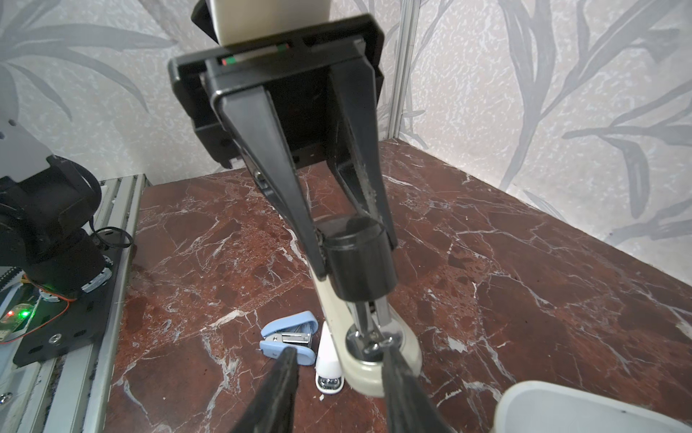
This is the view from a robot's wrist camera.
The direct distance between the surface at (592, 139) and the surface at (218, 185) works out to 0.728 metres.
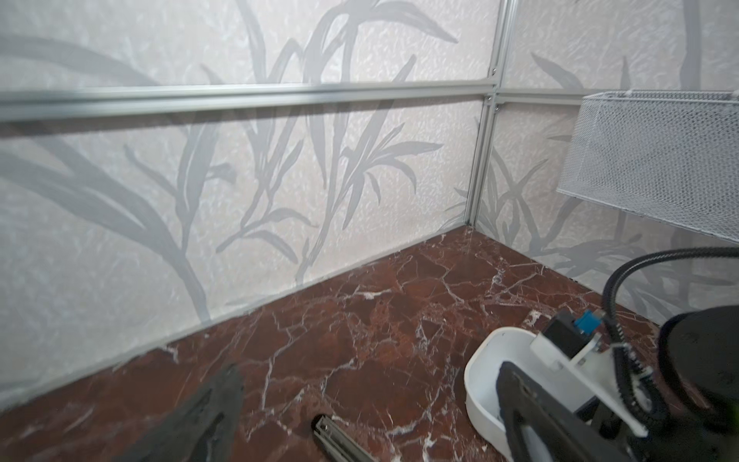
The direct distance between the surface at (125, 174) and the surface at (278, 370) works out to 0.378 metres.
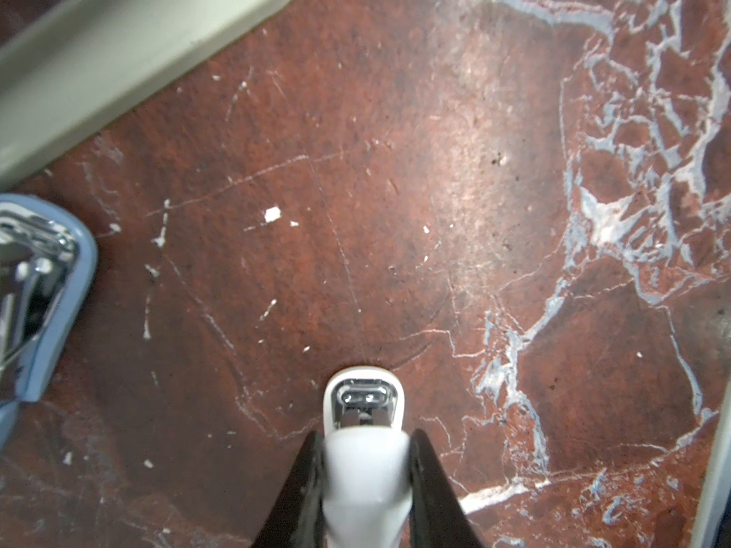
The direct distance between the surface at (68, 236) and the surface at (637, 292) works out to 0.187 metres.
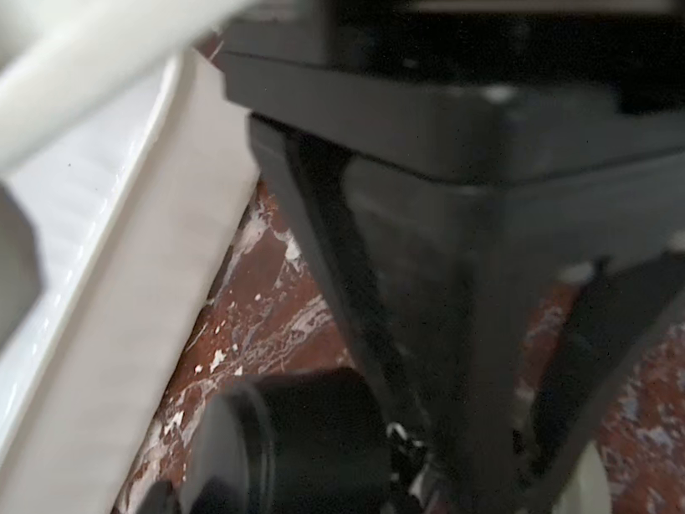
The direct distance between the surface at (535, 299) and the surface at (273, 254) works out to 0.173 metres.
